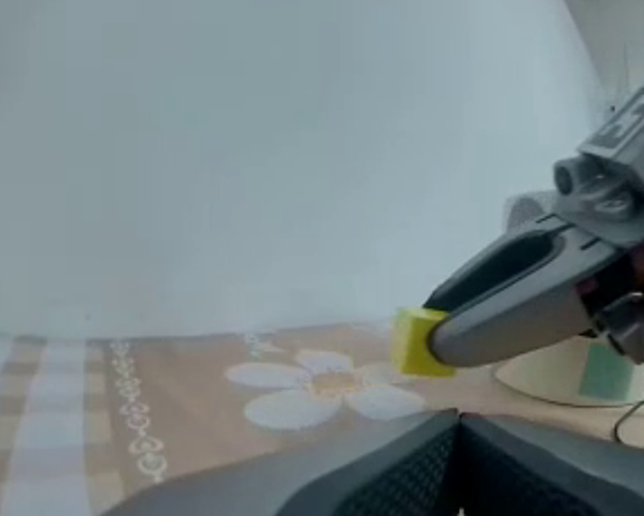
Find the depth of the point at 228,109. Roughly 44.8 centimetres from the viewpoint.
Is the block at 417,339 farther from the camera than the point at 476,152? No
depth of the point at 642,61 164.0 centimetres or so.
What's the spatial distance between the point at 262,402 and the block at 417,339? They're about 15.3 centimetres apart.
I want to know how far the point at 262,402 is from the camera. The camera is 26.5 centimetres from the point at 262,402.
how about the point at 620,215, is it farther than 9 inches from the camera No
